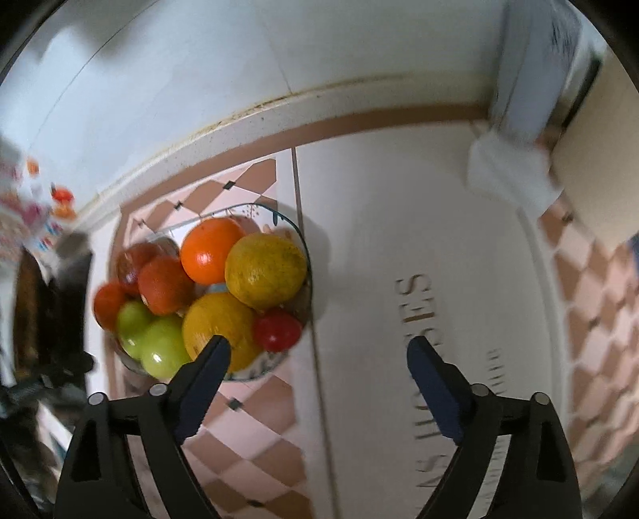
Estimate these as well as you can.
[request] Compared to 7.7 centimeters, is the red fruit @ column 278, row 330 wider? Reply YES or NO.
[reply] NO
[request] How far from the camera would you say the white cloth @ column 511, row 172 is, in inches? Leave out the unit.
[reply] 7.4
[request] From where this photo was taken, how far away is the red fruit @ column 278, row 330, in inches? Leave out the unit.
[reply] 6.3
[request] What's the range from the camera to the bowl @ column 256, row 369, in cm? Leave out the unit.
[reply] 17.9
